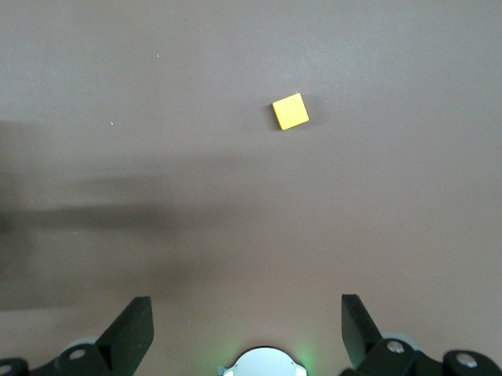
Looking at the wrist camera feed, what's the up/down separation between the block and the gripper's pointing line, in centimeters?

Up 13.6 centimeters.

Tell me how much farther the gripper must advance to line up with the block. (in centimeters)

40.7 centimeters.

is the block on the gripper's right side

Yes.

